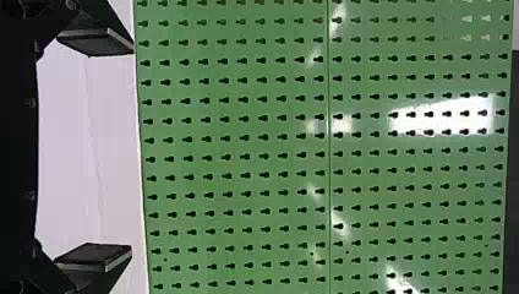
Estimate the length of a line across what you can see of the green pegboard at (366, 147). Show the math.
Actual size ≈ 99.1 cm
Edge pixels: (142, 147), (504, 147)
Size in the image = 504 - 142 = 362 px
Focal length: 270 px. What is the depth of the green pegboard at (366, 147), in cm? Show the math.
Distance from the camera = focal length * actual size / size in the image = 270 * 99.1 / 362 = 73.9 cm
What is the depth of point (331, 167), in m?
0.71
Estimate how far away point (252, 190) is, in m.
0.71
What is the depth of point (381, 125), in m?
0.71
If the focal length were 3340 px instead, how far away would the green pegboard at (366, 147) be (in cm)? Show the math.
Distance from the camera = focal length * actual size / size in the image = 3340 * 99.1 / 362 = 914.3 cm
